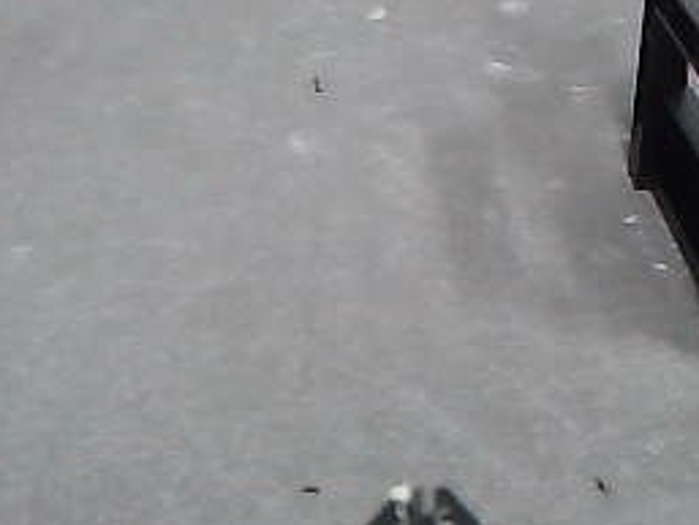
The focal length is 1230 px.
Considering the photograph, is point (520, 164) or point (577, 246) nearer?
point (577, 246)

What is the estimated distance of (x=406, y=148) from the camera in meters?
0.455

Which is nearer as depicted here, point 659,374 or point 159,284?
point 659,374

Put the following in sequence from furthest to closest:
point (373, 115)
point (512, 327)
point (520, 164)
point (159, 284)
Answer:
point (373, 115)
point (520, 164)
point (159, 284)
point (512, 327)

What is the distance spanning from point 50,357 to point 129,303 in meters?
0.032

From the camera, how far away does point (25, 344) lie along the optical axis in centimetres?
35.9

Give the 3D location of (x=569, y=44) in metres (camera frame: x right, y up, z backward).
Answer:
(0.096, 0.095, -0.536)

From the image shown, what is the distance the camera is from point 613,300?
367 mm

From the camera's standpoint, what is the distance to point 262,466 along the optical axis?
310mm

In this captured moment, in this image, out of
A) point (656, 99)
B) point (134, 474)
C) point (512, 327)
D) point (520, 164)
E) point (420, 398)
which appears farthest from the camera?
point (520, 164)

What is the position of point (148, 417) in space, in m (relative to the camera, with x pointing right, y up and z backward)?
(-0.053, -0.041, -0.328)

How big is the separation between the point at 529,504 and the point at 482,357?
0.198 ft

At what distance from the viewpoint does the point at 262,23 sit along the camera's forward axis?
0.563 meters

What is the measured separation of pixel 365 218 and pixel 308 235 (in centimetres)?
2.2

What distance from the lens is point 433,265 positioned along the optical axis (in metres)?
0.387

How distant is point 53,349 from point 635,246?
0.182 m

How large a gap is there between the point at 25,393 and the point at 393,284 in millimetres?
111

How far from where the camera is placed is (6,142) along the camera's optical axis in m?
0.467

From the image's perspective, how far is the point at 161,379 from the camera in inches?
13.47

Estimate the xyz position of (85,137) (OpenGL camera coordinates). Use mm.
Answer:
(-98, 47, -470)

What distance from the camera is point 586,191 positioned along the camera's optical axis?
0.424 m

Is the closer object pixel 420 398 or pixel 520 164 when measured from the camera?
pixel 420 398

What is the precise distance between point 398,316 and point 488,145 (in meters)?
0.117
